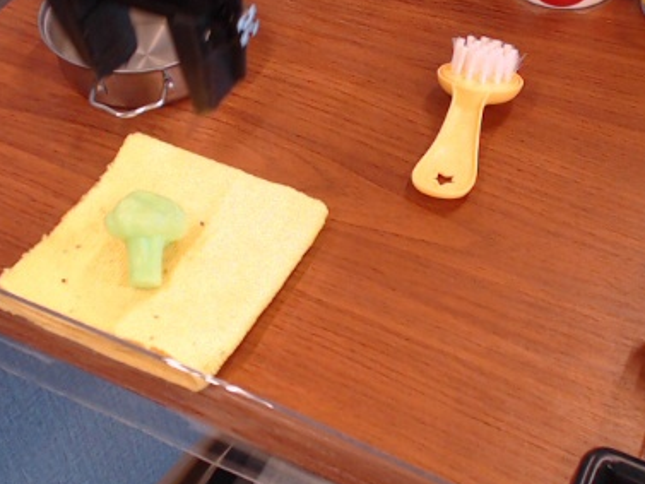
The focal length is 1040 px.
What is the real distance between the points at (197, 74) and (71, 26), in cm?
6.3
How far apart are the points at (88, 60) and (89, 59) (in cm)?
0.2
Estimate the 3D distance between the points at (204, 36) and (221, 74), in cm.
3.4
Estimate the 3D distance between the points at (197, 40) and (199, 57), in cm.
0.8
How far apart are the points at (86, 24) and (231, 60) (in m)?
0.061
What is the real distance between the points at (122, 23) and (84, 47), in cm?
2.1
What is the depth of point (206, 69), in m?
0.380
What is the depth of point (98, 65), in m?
0.425
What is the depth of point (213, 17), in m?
0.370
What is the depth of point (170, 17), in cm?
37.2
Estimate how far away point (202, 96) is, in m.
0.394
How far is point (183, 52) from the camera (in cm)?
37.8
